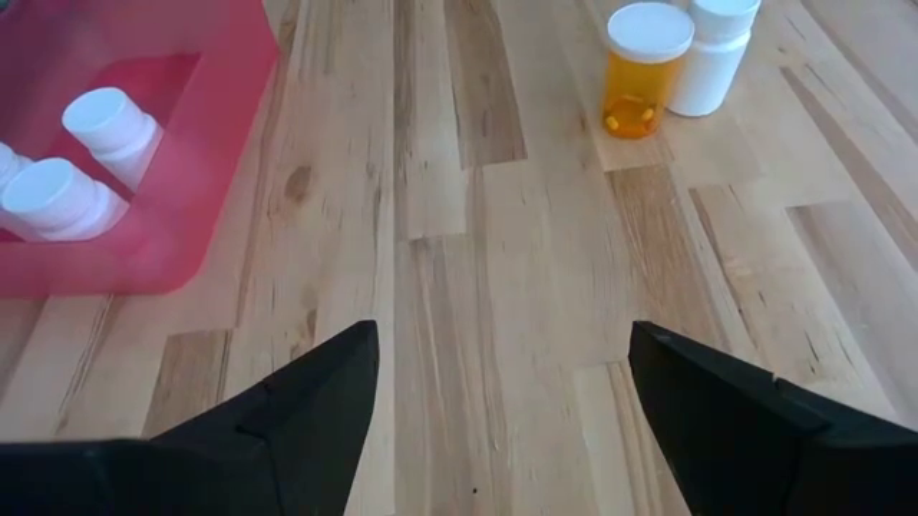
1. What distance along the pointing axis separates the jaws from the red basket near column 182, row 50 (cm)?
approx. 34.2cm
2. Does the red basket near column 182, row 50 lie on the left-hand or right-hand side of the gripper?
left
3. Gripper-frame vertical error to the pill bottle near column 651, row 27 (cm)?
8.5cm up
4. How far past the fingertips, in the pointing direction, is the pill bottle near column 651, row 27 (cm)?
approx. 18.3cm
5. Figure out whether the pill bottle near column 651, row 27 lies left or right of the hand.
right
